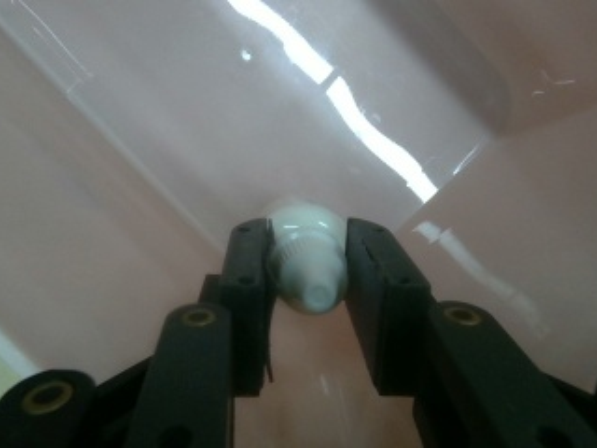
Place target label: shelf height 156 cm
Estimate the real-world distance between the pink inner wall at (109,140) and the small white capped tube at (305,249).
124mm
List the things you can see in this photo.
Gripper jaws, small white object, glossy pinkish bin
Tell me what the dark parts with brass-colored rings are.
They are the jaws of a gripper.
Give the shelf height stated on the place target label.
156 cm
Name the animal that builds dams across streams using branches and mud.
Beaver
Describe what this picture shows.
Two black gripper jaws hold a small pale object with a narrow tip over a shiny, pinkish container.
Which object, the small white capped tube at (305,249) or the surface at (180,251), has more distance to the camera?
the surface at (180,251)
